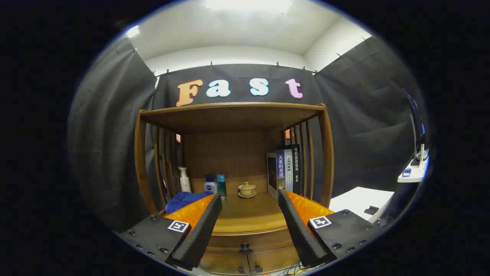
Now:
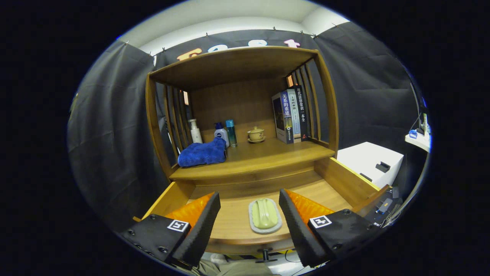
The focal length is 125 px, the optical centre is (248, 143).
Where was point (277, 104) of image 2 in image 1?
[272, 163]
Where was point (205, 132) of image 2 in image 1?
[195, 180]
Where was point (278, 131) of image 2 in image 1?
[270, 188]
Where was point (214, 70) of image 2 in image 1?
[211, 121]
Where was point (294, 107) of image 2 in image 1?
[289, 169]
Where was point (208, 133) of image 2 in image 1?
[198, 181]
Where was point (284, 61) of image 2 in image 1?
[283, 118]
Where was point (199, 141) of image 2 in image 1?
[188, 190]
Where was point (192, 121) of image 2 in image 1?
[182, 169]
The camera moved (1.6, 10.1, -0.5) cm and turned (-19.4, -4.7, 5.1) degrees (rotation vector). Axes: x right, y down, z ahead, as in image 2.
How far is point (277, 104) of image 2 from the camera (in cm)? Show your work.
In image 1: (272, 163)
Lens distortion: too large to triangulate
Estimated depth ≈ 54.3 cm
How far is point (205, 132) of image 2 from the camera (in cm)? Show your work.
In image 1: (195, 180)
Lens distortion: too large to triangulate
Estimated depth ≈ 66.7 cm
